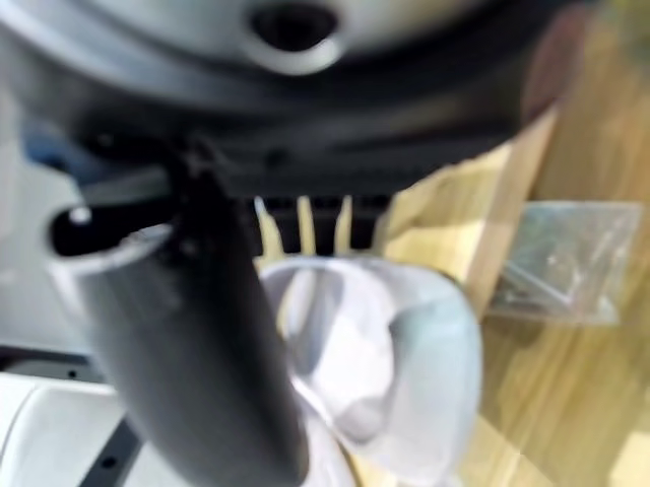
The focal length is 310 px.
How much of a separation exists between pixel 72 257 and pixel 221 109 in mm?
40

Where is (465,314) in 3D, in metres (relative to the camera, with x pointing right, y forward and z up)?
(0.053, 0.114, -0.023)

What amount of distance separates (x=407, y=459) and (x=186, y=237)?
0.12 m

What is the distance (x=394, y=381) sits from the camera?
12.5 cm

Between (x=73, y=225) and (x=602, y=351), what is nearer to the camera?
(x=73, y=225)

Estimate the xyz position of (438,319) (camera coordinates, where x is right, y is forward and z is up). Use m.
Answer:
(0.044, 0.118, -0.026)

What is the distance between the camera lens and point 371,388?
0.13 m

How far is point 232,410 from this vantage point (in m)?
0.07

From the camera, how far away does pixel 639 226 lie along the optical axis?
0.704 ft

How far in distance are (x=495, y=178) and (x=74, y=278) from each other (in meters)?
0.13

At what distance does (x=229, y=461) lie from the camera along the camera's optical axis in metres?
0.07

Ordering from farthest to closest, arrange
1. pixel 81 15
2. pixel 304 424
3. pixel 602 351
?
1. pixel 602 351
2. pixel 304 424
3. pixel 81 15

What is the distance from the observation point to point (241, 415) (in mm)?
67

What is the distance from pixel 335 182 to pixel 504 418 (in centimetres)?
31.8

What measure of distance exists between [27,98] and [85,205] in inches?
0.81

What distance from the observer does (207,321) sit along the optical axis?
0.06 meters

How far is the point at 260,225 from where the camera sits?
0.12 m

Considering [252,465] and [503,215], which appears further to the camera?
[503,215]

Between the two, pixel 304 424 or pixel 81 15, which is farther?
pixel 304 424

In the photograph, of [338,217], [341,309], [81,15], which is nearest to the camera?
[81,15]

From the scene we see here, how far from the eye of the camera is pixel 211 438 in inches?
2.64

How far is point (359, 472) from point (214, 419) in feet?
0.41

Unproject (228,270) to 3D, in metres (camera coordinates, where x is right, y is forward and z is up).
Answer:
(-0.020, 0.062, -0.003)
